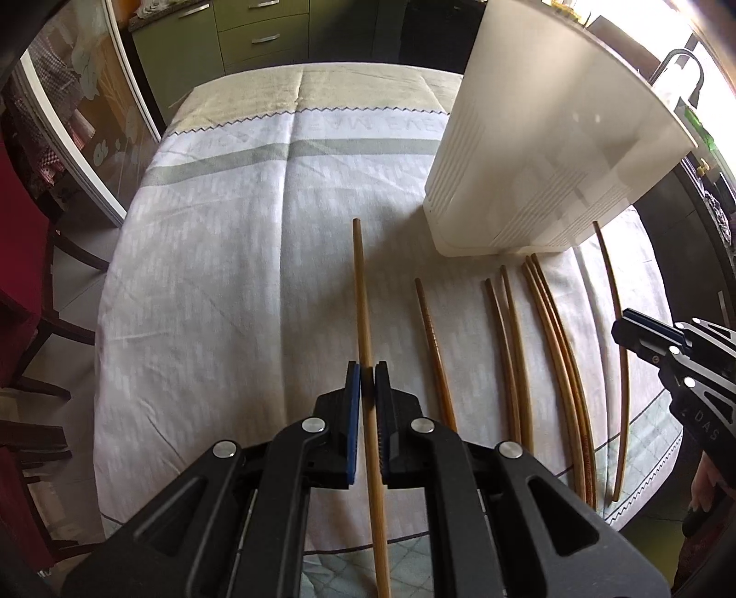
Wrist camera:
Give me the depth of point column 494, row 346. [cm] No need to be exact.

Approx. 17 centimetres

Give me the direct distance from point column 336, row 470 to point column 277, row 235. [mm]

Approx. 151 millimetres

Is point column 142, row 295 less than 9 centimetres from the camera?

No

